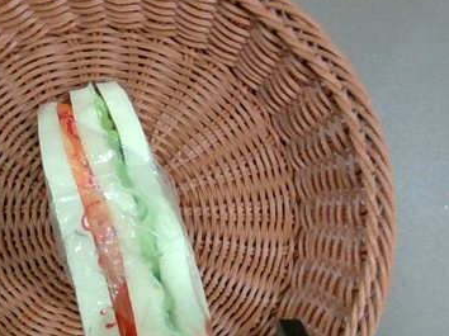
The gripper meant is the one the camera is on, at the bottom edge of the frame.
Distance the end effector must still advance to draw level with the sandwich seen at <121, 245>?
0.038 meters
Estimate the straight-line distance from the gripper tips to the reddish-brown woven basket seen at <296, 152>.
0.153 meters
lateral offset of the sandwich seen at <121, 245> from the gripper fingers?
0.008 meters left
